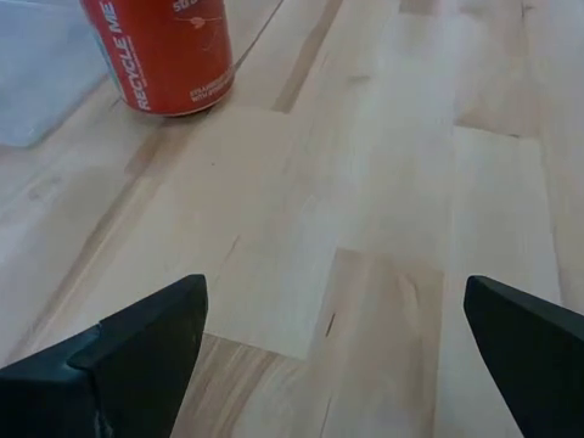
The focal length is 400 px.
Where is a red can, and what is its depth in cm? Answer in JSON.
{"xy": [166, 46], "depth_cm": 17.9}
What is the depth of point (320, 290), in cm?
15.2
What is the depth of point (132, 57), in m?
0.182
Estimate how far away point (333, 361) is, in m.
0.135
